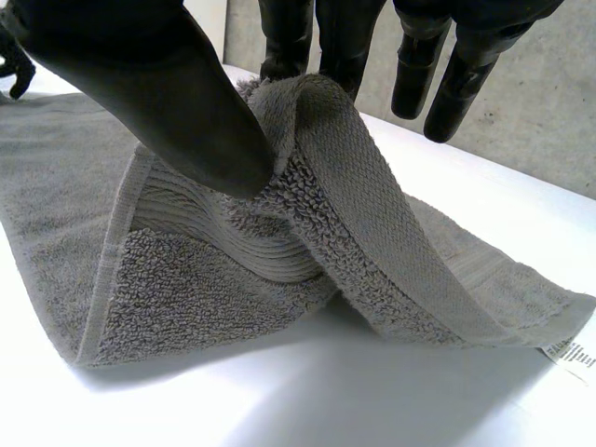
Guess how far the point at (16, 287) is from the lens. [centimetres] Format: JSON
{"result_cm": 22}

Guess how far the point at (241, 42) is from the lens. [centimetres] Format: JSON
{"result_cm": 106}

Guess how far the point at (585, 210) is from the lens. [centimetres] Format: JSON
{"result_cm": 53}

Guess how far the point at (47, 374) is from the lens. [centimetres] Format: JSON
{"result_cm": 18}

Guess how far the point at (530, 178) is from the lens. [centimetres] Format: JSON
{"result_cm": 64}

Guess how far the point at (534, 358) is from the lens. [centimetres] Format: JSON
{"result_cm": 24}

